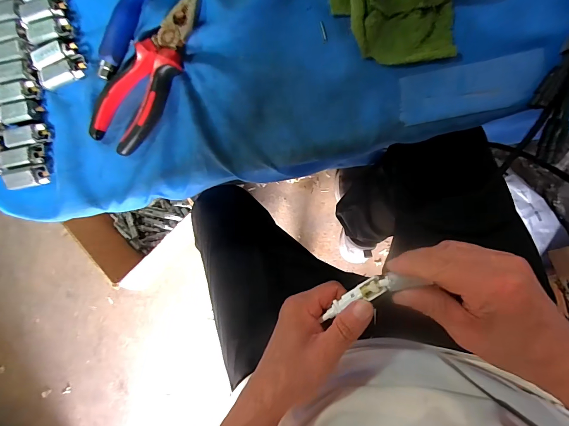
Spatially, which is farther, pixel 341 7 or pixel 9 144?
pixel 9 144

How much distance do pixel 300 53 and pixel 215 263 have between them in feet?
0.999

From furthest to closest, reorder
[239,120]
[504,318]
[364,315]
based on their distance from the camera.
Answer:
1. [239,120]
2. [364,315]
3. [504,318]

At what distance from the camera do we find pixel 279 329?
0.907ft

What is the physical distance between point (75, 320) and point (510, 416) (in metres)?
1.170

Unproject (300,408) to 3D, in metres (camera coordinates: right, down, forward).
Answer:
(0.016, 0.192, 0.318)

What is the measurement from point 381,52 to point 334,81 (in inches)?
1.81

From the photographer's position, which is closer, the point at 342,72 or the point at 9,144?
the point at 342,72

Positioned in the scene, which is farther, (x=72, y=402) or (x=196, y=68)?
(x=72, y=402)

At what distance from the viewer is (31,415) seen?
1.057m

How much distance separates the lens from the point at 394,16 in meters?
0.262

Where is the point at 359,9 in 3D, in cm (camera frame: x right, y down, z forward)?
(6.2, -17.0, 25.6)

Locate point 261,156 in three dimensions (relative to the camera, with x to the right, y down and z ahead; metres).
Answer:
(-0.021, -0.052, 0.285)

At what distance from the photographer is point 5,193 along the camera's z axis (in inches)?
12.37

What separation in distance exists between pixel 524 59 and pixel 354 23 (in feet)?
0.453

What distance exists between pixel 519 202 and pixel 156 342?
1.114 meters

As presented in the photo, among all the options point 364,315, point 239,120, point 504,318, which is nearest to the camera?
point 504,318

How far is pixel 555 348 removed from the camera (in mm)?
206

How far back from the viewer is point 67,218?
321 mm

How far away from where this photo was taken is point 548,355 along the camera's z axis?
207 millimetres

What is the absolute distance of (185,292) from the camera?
1006 mm

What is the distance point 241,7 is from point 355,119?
147 mm

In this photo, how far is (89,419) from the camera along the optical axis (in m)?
1.050
